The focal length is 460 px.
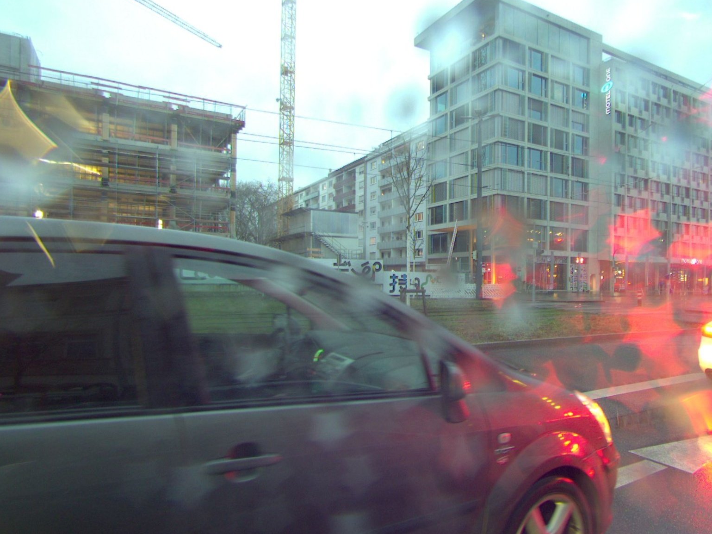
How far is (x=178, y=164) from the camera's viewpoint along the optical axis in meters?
47.1

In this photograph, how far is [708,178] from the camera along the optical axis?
75.2 meters

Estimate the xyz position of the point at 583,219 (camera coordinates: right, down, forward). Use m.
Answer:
(31.62, -6.33, 62.16)

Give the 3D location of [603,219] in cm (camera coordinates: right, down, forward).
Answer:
(3457, -637, 6222)

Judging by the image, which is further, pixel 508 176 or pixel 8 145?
pixel 508 176

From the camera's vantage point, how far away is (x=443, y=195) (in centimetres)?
6370

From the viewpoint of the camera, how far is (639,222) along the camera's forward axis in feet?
217

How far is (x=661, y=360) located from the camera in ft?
18.8

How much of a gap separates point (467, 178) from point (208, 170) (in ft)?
107

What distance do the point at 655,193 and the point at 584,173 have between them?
14380 mm

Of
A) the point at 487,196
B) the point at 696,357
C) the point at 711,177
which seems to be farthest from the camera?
the point at 711,177

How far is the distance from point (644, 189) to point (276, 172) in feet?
178

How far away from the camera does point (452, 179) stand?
6185 centimetres

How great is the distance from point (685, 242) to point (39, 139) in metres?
84.7

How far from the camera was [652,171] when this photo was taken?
6668 cm

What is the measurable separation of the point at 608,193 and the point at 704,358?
213 ft

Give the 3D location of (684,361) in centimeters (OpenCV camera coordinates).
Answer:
(420, 116, 566)

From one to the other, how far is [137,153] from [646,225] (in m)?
67.4

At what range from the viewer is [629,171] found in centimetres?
6394

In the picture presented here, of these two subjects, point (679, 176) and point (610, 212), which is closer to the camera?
point (610, 212)

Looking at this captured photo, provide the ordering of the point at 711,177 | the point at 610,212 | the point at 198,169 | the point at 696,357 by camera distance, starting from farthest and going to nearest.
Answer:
the point at 711,177 > the point at 610,212 > the point at 198,169 > the point at 696,357

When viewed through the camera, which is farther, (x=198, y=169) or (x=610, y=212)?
(x=610, y=212)

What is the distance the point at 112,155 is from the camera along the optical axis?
3936 centimetres
